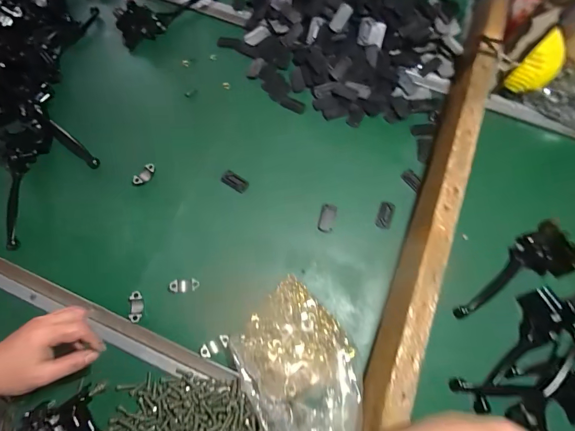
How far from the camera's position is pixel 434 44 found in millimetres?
704

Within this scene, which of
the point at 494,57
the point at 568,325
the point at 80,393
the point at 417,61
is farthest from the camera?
the point at 417,61

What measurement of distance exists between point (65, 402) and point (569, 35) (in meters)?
1.065

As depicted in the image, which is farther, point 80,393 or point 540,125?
point 540,125

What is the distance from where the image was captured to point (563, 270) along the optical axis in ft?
1.863

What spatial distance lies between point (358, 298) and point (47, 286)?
0.483 metres

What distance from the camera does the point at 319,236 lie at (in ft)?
1.835

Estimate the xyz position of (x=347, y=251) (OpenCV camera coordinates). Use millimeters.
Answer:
(93, 58, 555)

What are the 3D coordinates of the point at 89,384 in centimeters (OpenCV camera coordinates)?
(-28.1, 24.1, 45.0)

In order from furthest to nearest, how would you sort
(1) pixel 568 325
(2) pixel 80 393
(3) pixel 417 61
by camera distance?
1. (3) pixel 417 61
2. (1) pixel 568 325
3. (2) pixel 80 393

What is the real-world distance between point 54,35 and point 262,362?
2.453 feet

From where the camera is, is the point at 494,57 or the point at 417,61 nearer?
the point at 494,57

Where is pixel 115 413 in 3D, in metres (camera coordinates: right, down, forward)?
(-0.239, 0.274, 0.441)

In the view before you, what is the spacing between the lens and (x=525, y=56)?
598mm

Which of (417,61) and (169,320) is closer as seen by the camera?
(169,320)

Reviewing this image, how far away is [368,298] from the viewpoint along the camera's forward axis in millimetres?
534

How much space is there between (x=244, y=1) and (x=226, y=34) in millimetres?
107

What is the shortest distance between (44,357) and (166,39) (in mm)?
627

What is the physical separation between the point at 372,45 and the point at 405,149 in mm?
227

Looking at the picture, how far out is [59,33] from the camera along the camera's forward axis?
0.648m

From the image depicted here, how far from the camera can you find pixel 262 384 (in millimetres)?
451

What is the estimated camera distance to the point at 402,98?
675 mm

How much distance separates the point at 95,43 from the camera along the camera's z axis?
65.9cm
